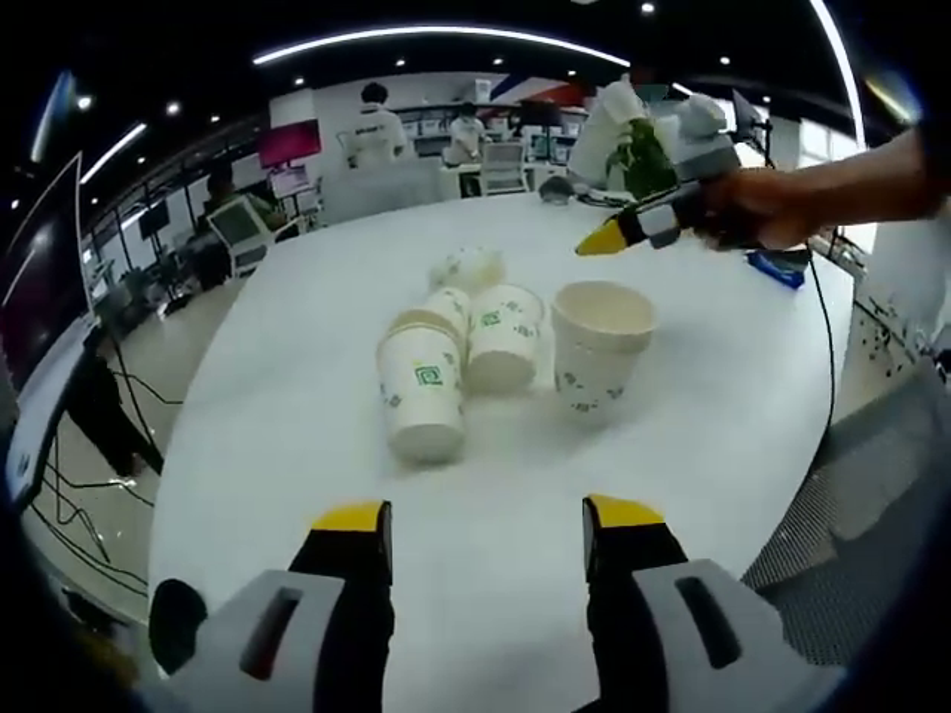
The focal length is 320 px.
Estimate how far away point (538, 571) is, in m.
0.16
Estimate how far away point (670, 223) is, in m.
0.23
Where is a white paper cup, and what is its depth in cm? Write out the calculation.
Pixel: (418, 357)
Endpoints: (416, 324), (425, 460)
Apparent size = √((425 - 416)² + (460 - 324)²) = 136 px
Actual size ≈ 10.3 cm
Depth = focal length × actual size / apparent size = 320 × 10.3 / 136 = 24.2 cm
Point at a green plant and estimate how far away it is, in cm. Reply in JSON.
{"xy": [639, 155], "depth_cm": 60.4}
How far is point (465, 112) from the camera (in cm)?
381.1
